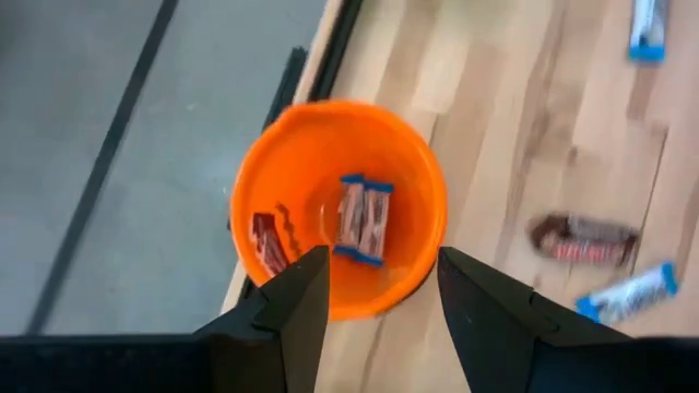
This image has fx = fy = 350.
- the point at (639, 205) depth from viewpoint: 35.7 cm
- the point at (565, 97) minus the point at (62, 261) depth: -102.1 cm
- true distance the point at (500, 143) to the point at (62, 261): 170.0 cm
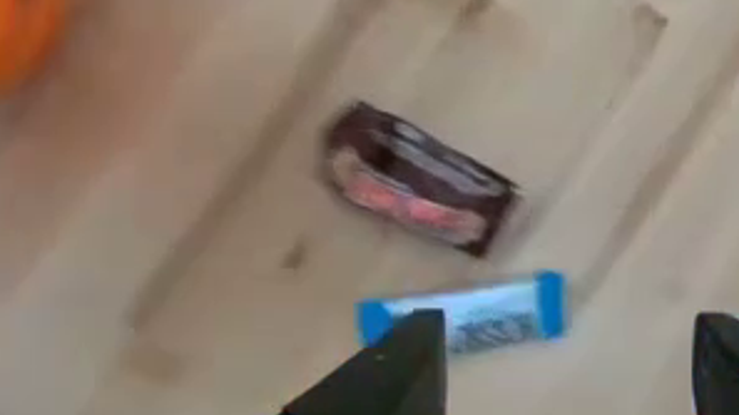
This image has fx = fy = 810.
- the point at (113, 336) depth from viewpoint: 38.5 cm
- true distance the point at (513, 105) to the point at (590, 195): 5.7 cm
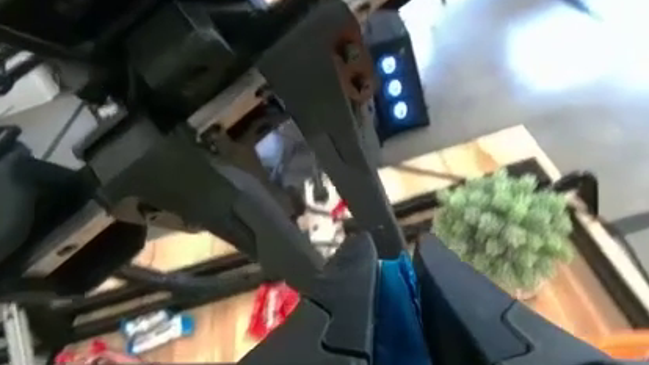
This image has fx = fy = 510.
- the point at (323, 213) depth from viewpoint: 77.8 cm
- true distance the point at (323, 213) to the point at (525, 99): 193.3 cm
